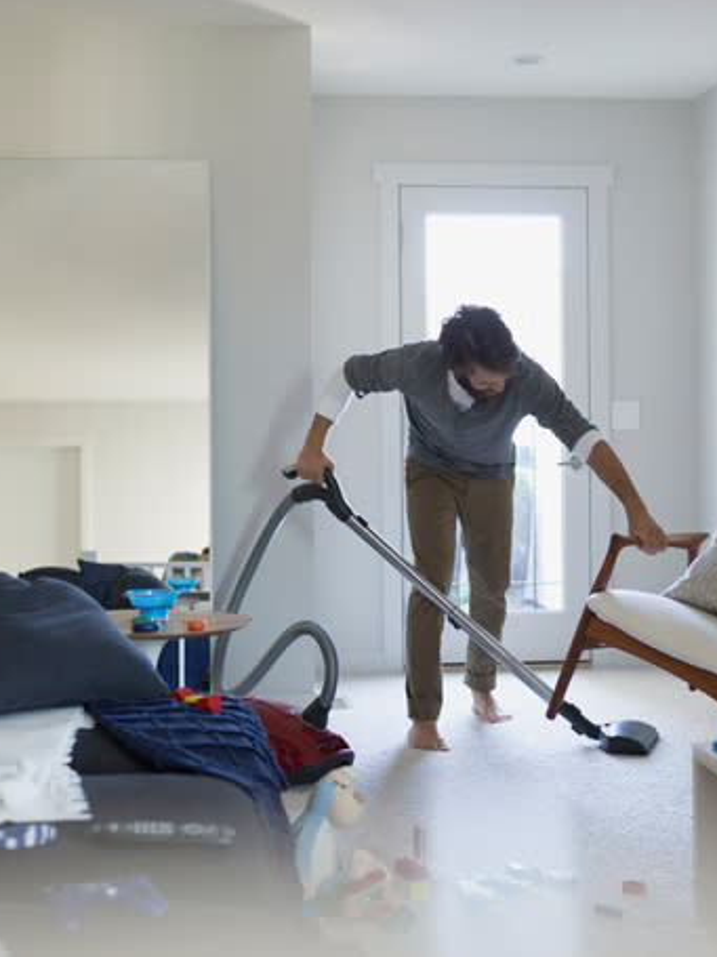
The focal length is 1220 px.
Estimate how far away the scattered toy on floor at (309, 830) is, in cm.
212.1
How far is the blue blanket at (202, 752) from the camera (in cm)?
219.7
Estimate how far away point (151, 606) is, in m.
3.322
